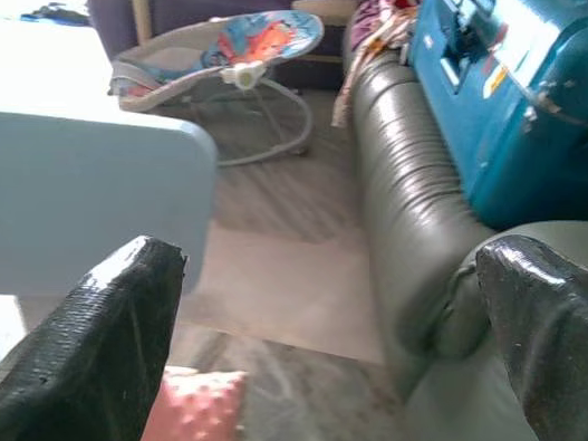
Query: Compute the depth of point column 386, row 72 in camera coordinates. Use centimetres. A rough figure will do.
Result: Looks like 105 cm.
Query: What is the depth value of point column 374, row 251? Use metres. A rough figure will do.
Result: It's roughly 0.86 m from the lens.
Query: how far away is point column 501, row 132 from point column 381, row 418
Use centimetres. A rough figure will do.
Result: About 61 cm apart.
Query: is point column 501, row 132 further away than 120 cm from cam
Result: nope
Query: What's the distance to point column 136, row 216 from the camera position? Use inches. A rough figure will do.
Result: It's 17 in away.
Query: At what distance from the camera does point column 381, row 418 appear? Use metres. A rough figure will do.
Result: It's about 0.89 m away.
